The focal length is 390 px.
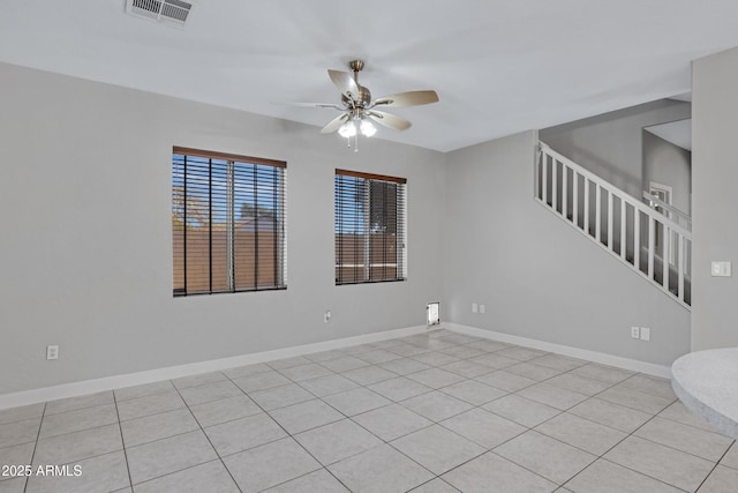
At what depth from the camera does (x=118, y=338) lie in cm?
343

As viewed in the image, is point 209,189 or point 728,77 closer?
point 728,77

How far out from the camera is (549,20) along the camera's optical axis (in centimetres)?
247

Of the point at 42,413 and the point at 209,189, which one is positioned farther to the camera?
the point at 209,189

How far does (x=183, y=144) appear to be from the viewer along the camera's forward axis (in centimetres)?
377

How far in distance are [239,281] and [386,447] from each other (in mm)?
2428

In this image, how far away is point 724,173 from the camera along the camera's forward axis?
287cm

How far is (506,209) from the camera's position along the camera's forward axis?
5.07m

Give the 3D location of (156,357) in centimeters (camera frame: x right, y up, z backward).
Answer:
(-198, -103, -360)

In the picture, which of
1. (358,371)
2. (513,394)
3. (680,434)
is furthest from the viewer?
(358,371)

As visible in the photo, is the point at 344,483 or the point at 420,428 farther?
the point at 420,428

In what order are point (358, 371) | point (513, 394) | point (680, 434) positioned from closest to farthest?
point (680, 434) → point (513, 394) → point (358, 371)

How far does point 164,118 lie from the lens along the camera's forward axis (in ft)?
12.0

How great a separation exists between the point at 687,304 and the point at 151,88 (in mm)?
5339

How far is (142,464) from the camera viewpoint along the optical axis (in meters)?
2.23

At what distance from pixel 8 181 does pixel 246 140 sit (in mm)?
1964

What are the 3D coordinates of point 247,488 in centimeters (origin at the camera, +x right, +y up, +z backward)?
(-63, -125, -201)

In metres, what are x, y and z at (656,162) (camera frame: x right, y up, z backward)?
(4.15, 1.21, -5.59)

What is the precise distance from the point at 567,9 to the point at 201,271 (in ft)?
12.1

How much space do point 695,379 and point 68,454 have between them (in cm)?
312

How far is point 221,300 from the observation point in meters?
3.96

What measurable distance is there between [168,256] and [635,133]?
227 inches

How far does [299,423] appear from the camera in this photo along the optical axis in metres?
2.76
